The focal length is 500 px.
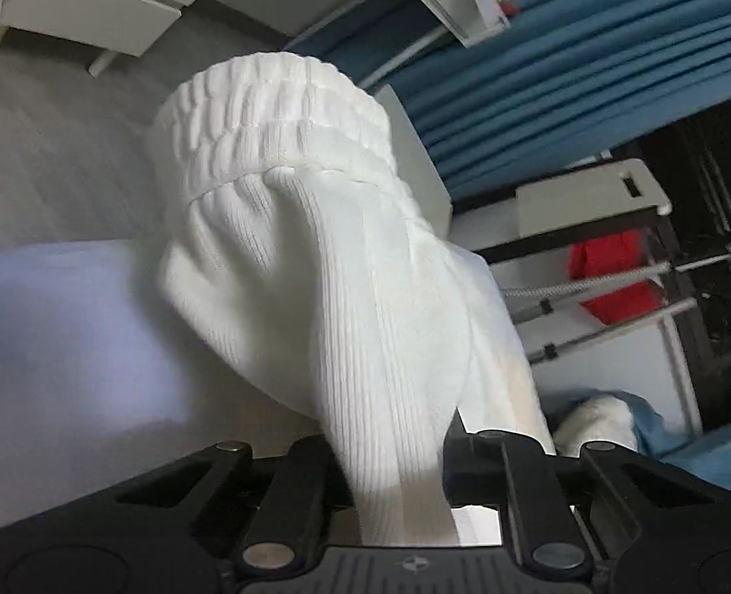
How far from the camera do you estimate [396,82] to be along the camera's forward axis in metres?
1.671

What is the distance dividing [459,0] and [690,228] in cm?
109.9

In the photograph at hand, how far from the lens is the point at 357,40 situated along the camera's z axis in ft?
5.571

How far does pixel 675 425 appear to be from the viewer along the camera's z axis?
4.624ft

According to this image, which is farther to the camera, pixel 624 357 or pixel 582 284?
pixel 624 357

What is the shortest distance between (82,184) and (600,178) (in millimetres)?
1236

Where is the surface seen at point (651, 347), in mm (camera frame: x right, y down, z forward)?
(924, 170, 1439)

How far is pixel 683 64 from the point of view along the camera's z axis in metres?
1.253

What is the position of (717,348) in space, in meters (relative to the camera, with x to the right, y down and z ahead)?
(1.243, 0.190, 1.463)

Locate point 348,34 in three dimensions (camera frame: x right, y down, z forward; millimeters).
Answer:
(-82, -981, 1702)

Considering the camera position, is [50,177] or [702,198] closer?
[50,177]

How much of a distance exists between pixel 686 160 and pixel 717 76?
0.343 metres

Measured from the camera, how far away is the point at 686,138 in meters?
1.444

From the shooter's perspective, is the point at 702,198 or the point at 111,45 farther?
the point at 702,198

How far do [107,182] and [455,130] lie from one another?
1.127m

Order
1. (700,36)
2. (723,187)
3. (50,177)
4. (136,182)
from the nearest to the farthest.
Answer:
1. (50,177)
2. (136,182)
3. (700,36)
4. (723,187)

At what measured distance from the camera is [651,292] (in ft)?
4.390

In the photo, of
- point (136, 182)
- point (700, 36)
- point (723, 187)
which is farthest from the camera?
point (723, 187)

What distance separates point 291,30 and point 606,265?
139.4 centimetres

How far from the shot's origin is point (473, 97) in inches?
62.44

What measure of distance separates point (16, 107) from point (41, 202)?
0.700ft

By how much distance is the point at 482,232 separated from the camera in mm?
1644

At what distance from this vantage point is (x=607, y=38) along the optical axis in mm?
1354
